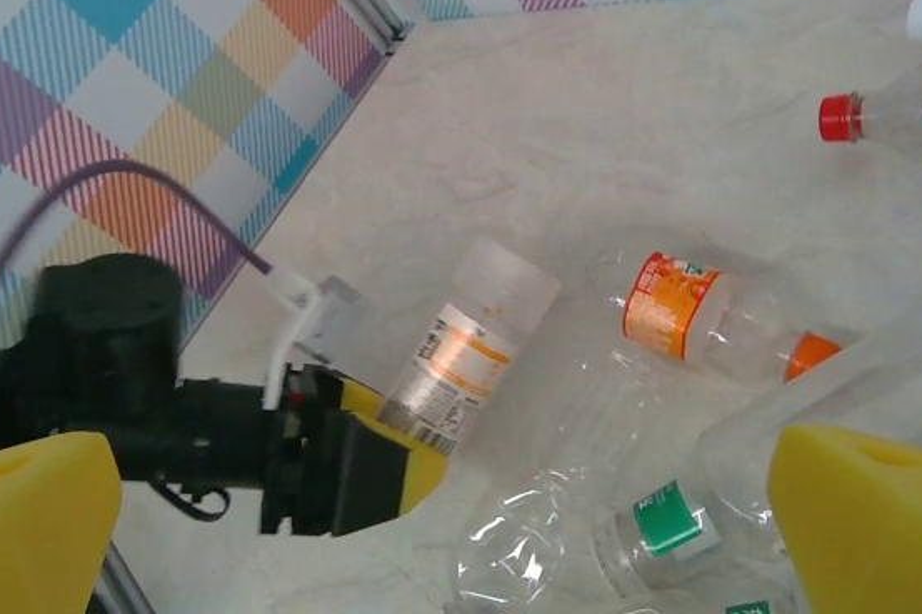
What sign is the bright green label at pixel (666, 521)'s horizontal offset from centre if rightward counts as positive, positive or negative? Positive.
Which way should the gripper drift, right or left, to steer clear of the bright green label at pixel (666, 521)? Left.
